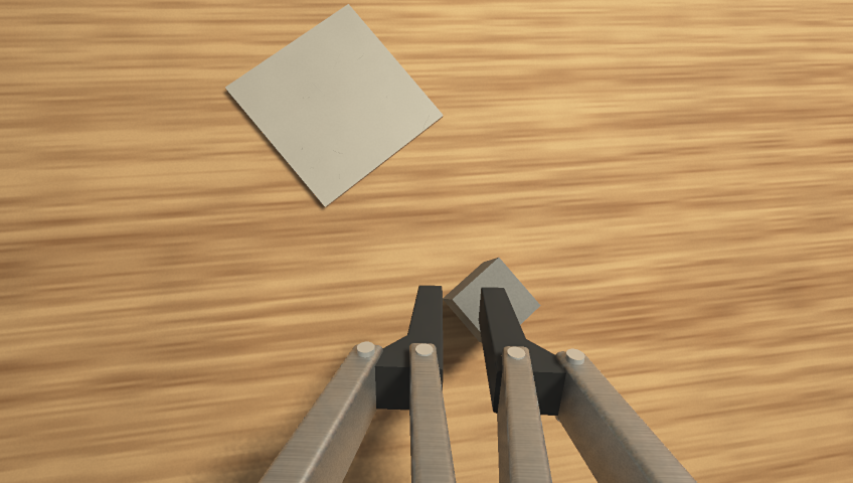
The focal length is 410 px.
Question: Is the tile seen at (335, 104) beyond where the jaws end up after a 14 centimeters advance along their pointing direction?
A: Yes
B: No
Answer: B: No

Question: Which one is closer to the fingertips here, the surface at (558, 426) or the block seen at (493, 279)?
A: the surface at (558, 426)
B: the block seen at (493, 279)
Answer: B: the block seen at (493, 279)

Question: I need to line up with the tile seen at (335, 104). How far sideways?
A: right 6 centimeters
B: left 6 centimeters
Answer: B: left 6 centimeters

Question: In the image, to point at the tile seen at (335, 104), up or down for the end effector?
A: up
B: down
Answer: A: up

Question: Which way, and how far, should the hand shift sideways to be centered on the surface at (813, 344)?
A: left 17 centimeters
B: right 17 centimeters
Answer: B: right 17 centimeters

